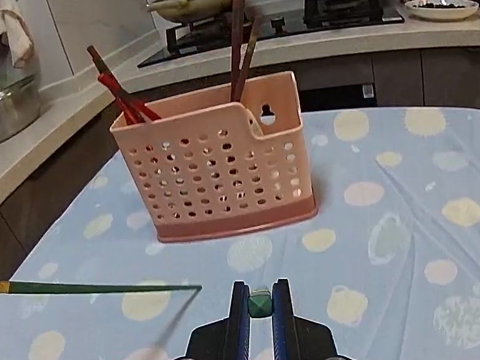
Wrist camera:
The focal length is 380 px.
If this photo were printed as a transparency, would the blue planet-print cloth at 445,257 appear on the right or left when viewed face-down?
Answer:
left
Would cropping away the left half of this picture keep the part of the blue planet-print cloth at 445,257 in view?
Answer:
yes
